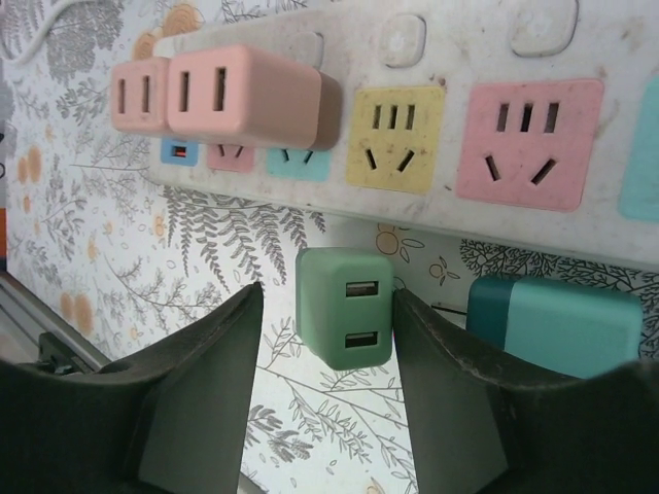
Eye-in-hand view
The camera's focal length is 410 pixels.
Compare the depth of the teal plug at (556, 325) and the small green cube plug at (344, 307); which is closer to the camera?
Comparing the teal plug at (556, 325) with the small green cube plug at (344, 307), the nearer to the camera is the teal plug.

Point (519, 112) vs point (63, 134): is the first one farther from the camera? True or false?
false

Please estimate how far the teal plug at (556, 325) lies from the power strip at (484, 41).
Measured point to point, the teal plug at (556, 325) and the power strip at (484, 41) are 8.3 cm apart.

quick q: the power strip at (484, 41) under 30 cm from the cam? True or false?
true

Along the viewing direction, how far away is point (577, 99)?
Looking through the camera, point (577, 99) is about 10.2 cm away.

What depth does the camera see point (245, 324) at?
The camera is separated from point (245, 324) by 11.9 cm.

Is point (498, 267) at a shallower depth than point (168, 433)? True or false?
false

